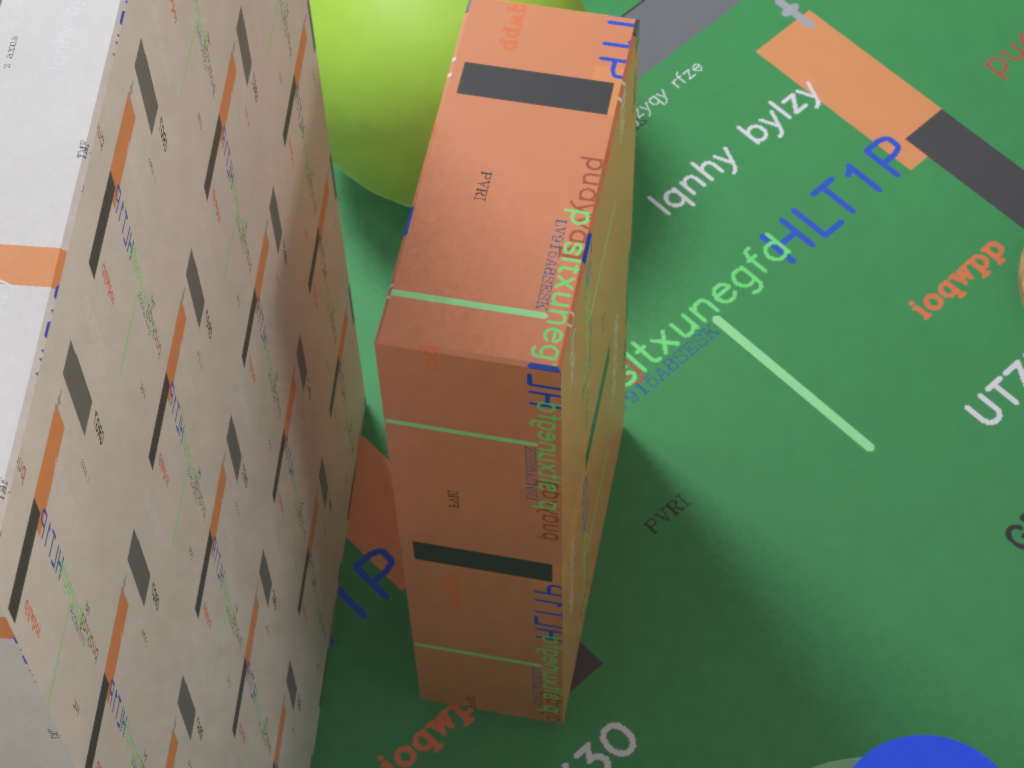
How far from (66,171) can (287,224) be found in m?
0.166

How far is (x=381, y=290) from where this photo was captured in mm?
645

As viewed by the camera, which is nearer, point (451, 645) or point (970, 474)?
point (451, 645)

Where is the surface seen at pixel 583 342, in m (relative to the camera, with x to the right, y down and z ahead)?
(0.015, -0.008, 0.469)

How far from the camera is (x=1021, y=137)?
66.9cm

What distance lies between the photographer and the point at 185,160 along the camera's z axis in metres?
0.377

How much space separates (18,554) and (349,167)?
1.124 ft

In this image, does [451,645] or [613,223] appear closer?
[613,223]

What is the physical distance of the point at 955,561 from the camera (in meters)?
0.596

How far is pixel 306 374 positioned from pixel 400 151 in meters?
0.110

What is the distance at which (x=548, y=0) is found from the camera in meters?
0.612

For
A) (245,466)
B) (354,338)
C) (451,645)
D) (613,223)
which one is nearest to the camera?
(245,466)

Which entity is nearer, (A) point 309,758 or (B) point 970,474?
(A) point 309,758

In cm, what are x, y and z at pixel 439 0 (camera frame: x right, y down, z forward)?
(-1.9, -10.0, 60.1)

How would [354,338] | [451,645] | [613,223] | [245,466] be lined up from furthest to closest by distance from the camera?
1. [354,338]
2. [451,645]
3. [613,223]
4. [245,466]

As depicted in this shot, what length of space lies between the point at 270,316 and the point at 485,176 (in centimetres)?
5.2

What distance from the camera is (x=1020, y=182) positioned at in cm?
66.0

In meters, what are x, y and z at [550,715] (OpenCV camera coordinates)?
(0.010, 0.082, 0.570)

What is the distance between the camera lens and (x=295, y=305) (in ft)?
1.630

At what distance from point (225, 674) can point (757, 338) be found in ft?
0.774

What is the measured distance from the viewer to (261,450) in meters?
0.467

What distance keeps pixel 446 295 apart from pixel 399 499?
6.4 cm

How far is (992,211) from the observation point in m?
0.655
